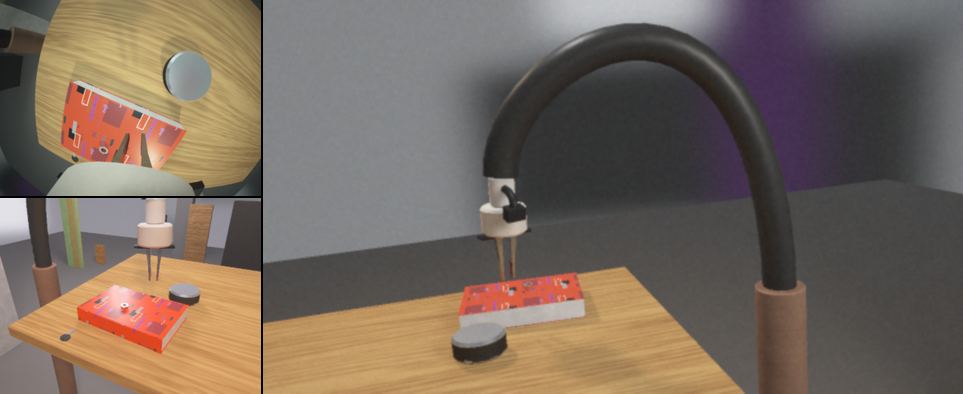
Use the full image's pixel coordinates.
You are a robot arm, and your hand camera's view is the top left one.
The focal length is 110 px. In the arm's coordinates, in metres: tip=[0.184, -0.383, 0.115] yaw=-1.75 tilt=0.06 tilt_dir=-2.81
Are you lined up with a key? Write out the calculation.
Key: pixel (74, 158)
Spot straight below the gripper: (136, 119)
Gap right in the picture ≈ -0.175 m
Gap up in the picture ≈ -0.136 m
Picture right, in the arm's axes = (cos(yaw), sin(yaw)) = (cos(-1.75), sin(-1.75)) = (-0.178, -0.984)
Picture up, in the arm's axes = (-sin(yaw), cos(yaw)) = (0.984, -0.178)
Move = gap right × picture right + gap up × picture up = -0.175 × (-0.178, -0.984) + (-0.136) × (0.984, -0.178) = (-0.103, 0.196) m
Goal = tip + move = (0.184, -0.383) + (-0.103, 0.196) = (0.081, -0.187) m
Length of the move = √((-0.103)² + 0.196²) = 0.221 m
Lined up (within 0.02 m)? 0.221 ≥ 0.02, so no
